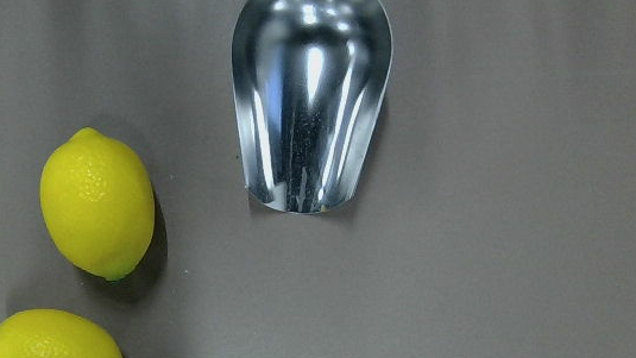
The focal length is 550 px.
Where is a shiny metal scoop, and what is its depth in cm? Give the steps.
Pixel: (313, 48)
Edge pixels: (233, 73), (388, 73)
Span in pixels = 388 - 233 = 155 px
Real span ≈ 9.6 cm
Distance = focal length * real span / span in pixels = 550 * 9.6 / 155 = 34.1 cm
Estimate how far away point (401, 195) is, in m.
0.372
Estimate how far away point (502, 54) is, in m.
0.370
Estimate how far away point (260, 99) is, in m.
0.344
